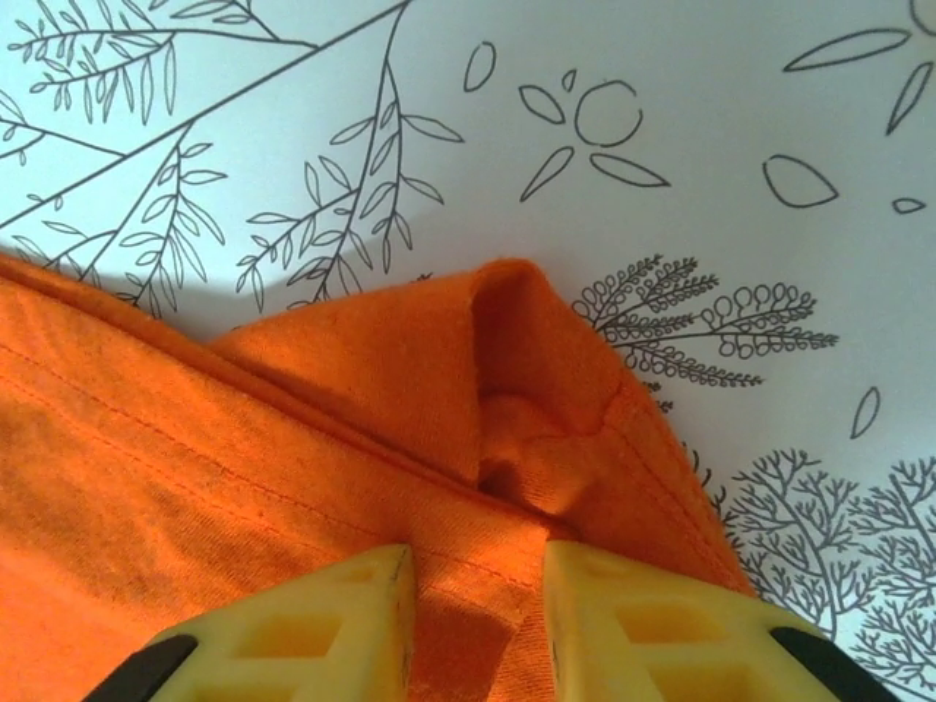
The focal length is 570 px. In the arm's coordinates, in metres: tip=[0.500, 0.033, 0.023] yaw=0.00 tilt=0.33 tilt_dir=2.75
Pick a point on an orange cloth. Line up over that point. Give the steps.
Orange cloth: pixel (449, 416)
Where the gripper would land: (479, 568)
Error right in the picture ≈ -0.004 m
Error up in the picture ≈ 0.028 m
Picture right, in the arm's axes = (cos(yaw), sin(yaw)) = (cos(0.00), sin(0.00)) = (1.000, 0.000)
Picture up, in the arm's axes = (-sin(yaw), cos(yaw)) = (0.000, 1.000)
Move = error right × picture right + error up × picture up = -0.004 × (1.000, 0.000) + 0.028 × (0.000, 1.000) = (-0.004, 0.028) m
New position = tip + move = (0.500, 0.033) + (-0.004, 0.028) = (0.496, 0.061) m
Length of the move = √((-0.004)² + 0.028²) = 0.028 m
Lined up to begin with (within 0.02 m)? 0.028 ≥ 0.02, so no
